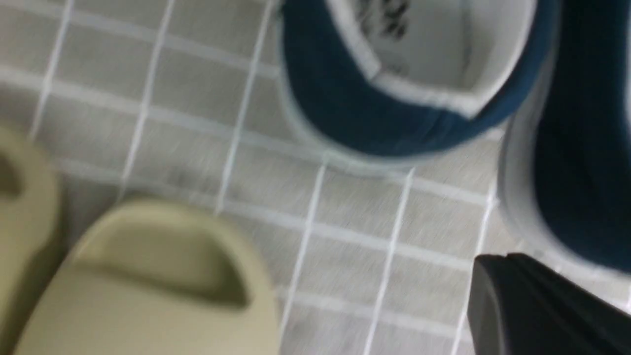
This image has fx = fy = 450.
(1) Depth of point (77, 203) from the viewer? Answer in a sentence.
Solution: The distance between the lens and point (77, 203) is 0.227 meters.
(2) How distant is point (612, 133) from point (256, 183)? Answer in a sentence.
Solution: In the real scene, point (256, 183) and point (612, 133) are separated by 0.163 meters, point to point.
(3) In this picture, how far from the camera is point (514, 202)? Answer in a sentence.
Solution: The range from the camera to point (514, 202) is 0.158 meters.
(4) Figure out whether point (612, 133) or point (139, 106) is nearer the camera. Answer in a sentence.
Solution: Of point (139, 106) and point (612, 133), the lower depth value goes to point (612, 133).
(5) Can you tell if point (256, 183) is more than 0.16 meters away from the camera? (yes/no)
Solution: Yes.
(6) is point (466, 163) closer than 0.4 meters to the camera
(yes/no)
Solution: Yes.
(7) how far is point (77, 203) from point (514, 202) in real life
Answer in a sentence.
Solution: Taking depth into account, point (514, 202) and point (77, 203) are 0.202 meters apart.
